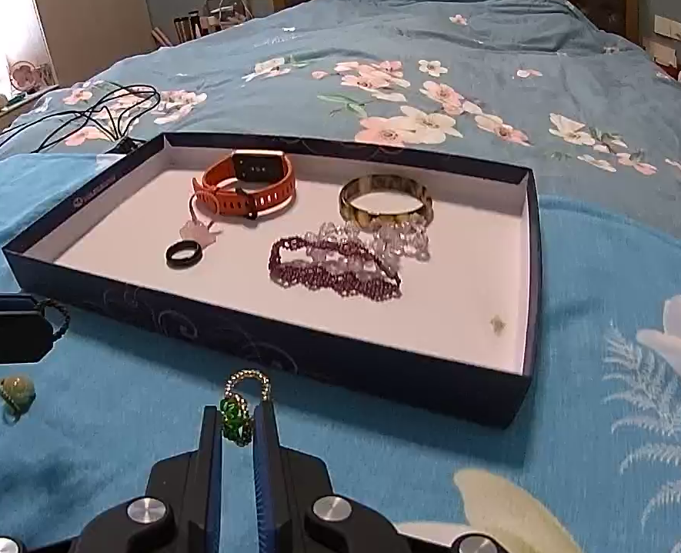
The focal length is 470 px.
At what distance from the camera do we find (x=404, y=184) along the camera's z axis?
0.33 m

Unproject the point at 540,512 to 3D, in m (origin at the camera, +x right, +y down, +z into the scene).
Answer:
(0.079, 0.083, 0.149)

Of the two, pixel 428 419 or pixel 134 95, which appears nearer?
pixel 428 419

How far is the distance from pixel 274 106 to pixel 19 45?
7.720 ft

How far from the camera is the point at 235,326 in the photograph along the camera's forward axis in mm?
198

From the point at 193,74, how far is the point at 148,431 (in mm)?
1065

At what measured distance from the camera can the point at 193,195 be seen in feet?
1.11

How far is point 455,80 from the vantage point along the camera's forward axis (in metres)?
0.83

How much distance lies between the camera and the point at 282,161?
0.33 metres

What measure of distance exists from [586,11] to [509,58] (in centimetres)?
100.6

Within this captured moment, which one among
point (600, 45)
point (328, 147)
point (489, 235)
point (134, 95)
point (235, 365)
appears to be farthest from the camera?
point (600, 45)

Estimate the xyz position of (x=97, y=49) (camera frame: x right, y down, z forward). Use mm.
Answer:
(-1313, -1343, 2226)

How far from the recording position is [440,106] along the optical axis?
65.6 centimetres

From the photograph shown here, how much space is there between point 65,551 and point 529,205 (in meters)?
0.29

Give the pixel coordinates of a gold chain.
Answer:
[237, 418]

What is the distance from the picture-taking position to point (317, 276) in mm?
253

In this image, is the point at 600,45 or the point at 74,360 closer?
the point at 74,360

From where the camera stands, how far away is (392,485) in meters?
0.16

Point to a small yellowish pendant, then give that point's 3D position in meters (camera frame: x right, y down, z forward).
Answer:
(16, 391), at (-0.151, 0.055, 0.180)

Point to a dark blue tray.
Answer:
(270, 345)
